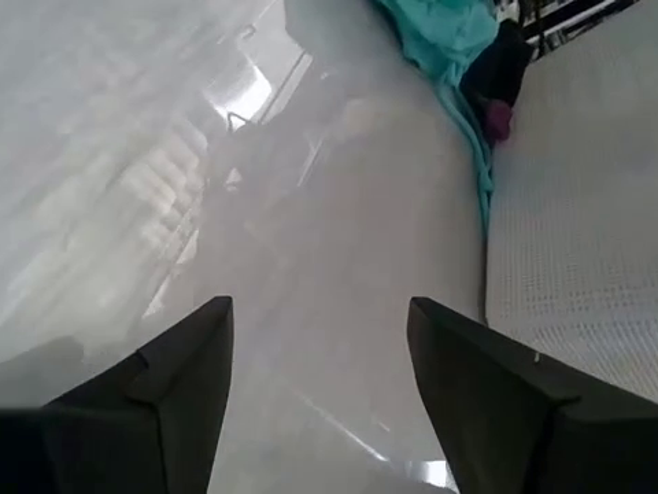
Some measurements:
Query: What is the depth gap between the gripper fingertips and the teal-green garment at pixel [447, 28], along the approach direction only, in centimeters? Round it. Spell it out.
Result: twenty-seven centimetres
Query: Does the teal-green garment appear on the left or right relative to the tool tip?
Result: right
